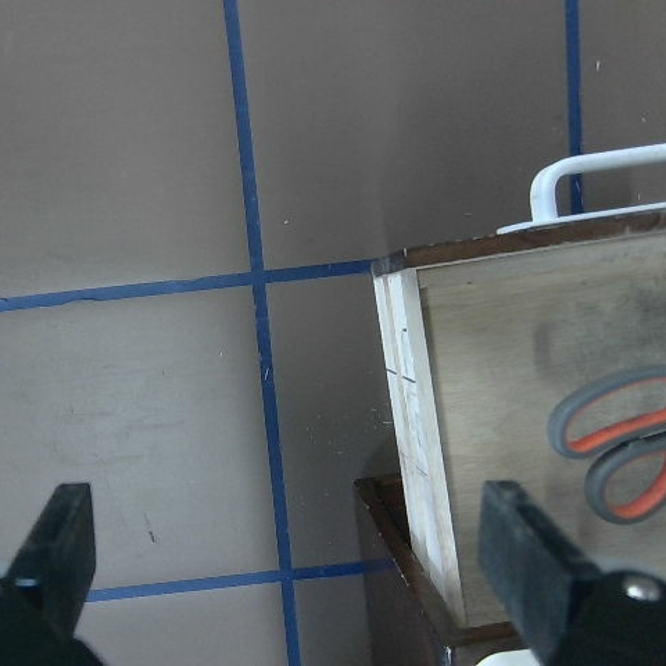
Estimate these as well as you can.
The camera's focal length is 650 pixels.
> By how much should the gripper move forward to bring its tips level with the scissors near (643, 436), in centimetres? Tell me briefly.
Close to 21.2 cm.
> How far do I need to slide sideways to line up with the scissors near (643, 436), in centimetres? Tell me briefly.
Estimate: 21.8 cm to the right.
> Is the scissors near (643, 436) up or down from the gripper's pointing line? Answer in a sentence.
You'd move down.
